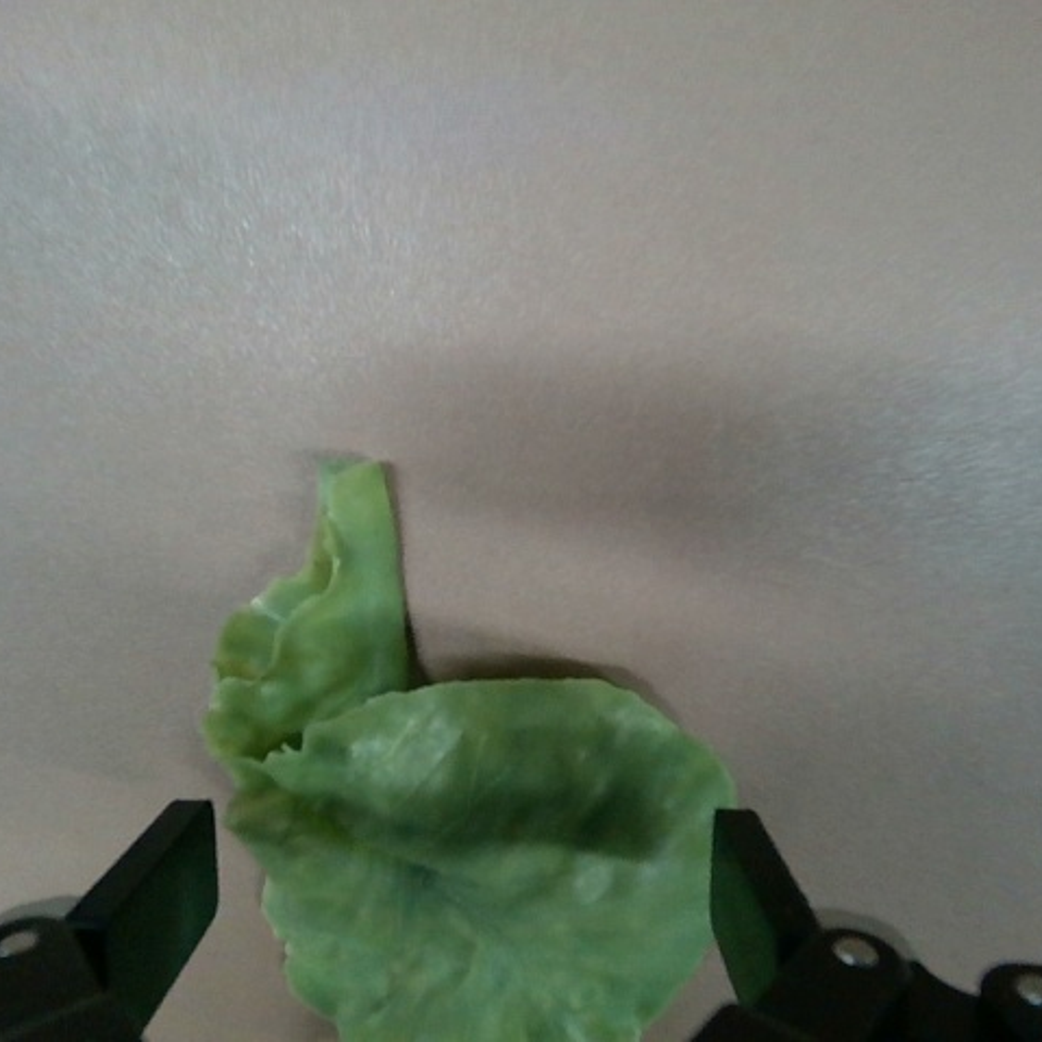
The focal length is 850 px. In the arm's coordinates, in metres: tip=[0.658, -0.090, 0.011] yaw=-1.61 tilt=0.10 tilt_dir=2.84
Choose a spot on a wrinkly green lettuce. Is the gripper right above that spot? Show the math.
Wrinkly green lettuce: at (479, 851)
Spot straight below the gripper: (465, 848)
Gap right in the image: about 0.003 m
Gap up in the image: about 0.002 m
Image right, in the arm's axes = (cos(yaw), sin(yaw)) = (cos(-1.61), sin(-1.61)) = (-0.039, -0.999)
Image up, in the arm's axes = (-sin(yaw), cos(yaw)) = (0.999, -0.039)
Move = gap right * image right + gap up * image up = 0.003 * (-0.039, -0.999) + 0.002 * (0.999, -0.039) = (0.002, -0.003) m
New position = tip + move = (0.658, -0.090) + (0.002, -0.003) = (0.660, -0.093) m
Distance to move = sqrt(0.002^2 + (-0.003)^2) = 0.004 m
Lined up (within 0.02 m)? 0.004 < 0.02, so yes
